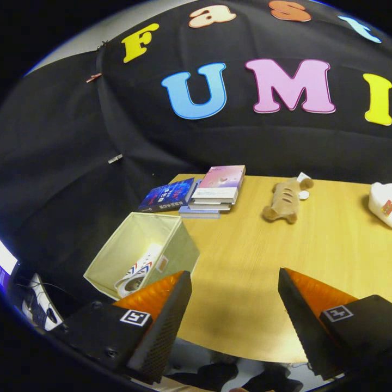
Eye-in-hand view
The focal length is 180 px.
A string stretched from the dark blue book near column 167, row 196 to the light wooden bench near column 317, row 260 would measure 63.8 centimetres.
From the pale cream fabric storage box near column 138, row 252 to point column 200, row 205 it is 29.7 centimetres.
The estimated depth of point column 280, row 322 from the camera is 26.7 centimetres.
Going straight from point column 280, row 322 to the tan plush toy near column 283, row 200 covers 42.1 centimetres.
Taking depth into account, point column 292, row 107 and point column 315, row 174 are 38.3 centimetres apart.
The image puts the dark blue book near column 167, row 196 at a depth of 77.9 centimetres.
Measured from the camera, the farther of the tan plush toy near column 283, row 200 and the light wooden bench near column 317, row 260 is the tan plush toy.
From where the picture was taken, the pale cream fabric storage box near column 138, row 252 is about 55.8 centimetres away.
